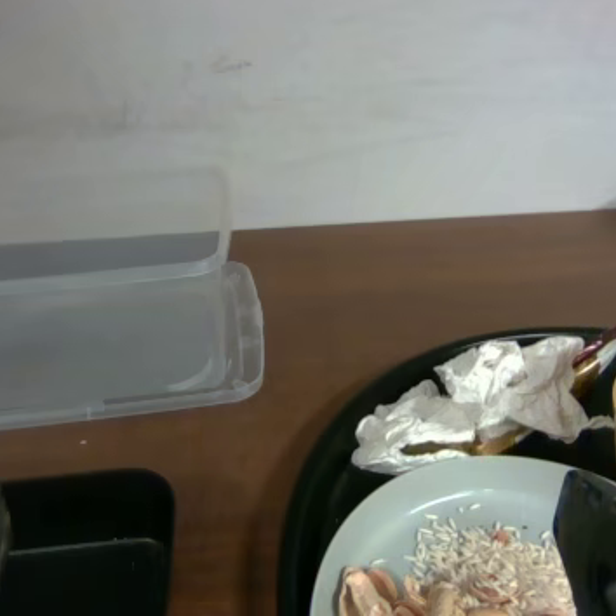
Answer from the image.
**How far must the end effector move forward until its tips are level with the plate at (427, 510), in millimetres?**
about 131 millimetres

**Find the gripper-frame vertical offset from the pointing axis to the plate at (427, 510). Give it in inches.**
5.5 inches down

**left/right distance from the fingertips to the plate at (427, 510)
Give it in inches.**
2.6 inches right

